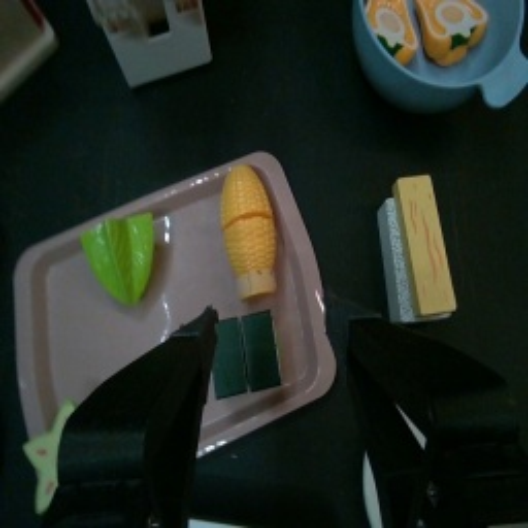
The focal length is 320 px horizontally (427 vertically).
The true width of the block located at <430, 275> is 28 mm.
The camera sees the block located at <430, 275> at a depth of 228 mm.
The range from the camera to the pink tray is 246 mm.
